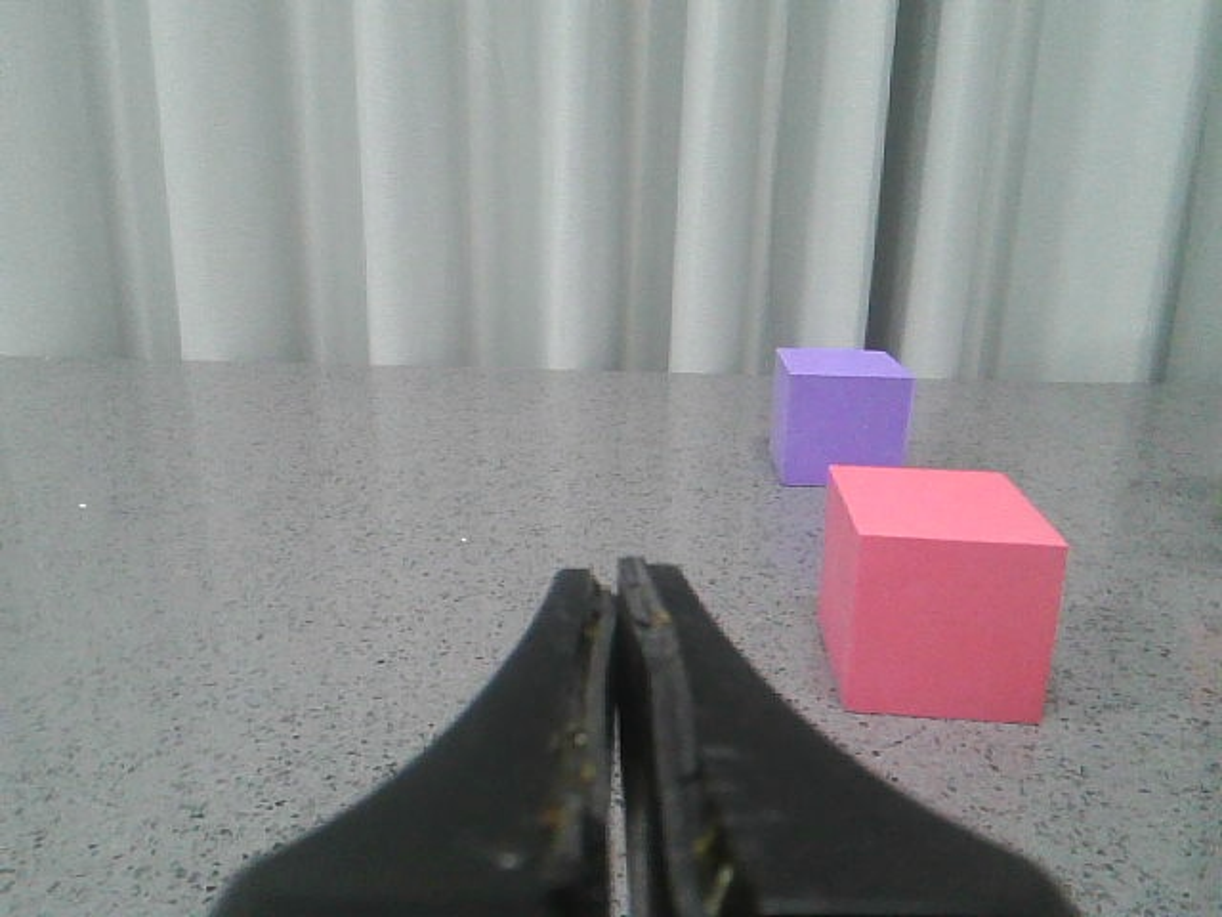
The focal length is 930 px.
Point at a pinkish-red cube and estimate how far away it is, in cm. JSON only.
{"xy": [944, 564], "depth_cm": 27.7}
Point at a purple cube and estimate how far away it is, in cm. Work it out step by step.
Position in the image: (842, 402)
Endpoints: (772, 416), (909, 416)
Apparent span = 909 − 772 = 137 px
True span ≈ 6.9 cm
Depth = focal length × true span / apparent span = 930 × 6.9 / 137 = 46.8 cm
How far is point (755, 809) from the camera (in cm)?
6.7
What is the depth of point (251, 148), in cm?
70.0
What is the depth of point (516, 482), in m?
0.482
